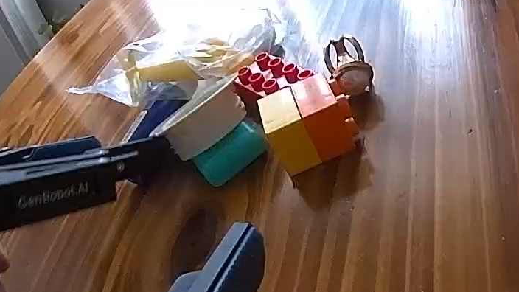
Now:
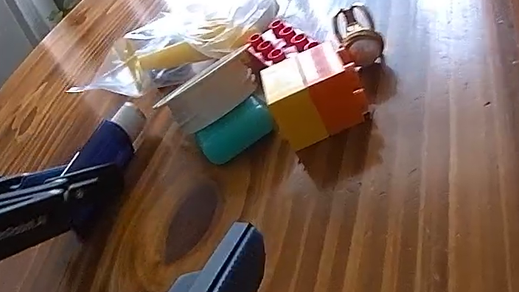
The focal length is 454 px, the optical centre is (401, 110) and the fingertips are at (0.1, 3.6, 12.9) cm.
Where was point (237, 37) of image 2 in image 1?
[233, 65]
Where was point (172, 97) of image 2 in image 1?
[169, 126]
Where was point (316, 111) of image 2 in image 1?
[310, 140]
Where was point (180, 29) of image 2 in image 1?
[179, 47]
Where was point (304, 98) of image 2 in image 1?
[298, 128]
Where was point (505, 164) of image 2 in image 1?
[486, 190]
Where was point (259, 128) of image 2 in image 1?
[254, 150]
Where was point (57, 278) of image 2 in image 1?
out of view
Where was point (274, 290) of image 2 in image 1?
out of view
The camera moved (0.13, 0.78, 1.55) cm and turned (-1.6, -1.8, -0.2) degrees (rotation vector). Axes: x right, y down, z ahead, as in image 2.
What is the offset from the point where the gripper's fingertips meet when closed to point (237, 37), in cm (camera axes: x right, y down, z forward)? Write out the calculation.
Same point in image 1: (233, 65)
Lens distortion: too large to triangulate
Depth ≈ 25.2 cm
Right of the camera ≈ -9.6 cm
Down from the camera ≈ -4.3 cm
From the fingertips = (right, down, depth) - fingertips = (-9.6, -4.3, 25.2) - (0.1, 3.6, 12.9) = (-9.7, -7.9, 12.3) cm
Would the fingertips close on that exact spot? no
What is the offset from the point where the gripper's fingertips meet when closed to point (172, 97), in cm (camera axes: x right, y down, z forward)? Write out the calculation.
Same point in image 1: (169, 126)
Lens distortion: too large to triangulate
Depth ≈ 20.8 cm
Right of the camera ≈ -11.5 cm
Down from the camera ≈ -0.7 cm
From the fingertips = (right, down, depth) - fingertips = (-11.5, -0.7, 20.8) - (0.1, 3.6, 12.9) = (-11.6, -4.3, 7.9) cm
Would the fingertips close on that exact spot? no
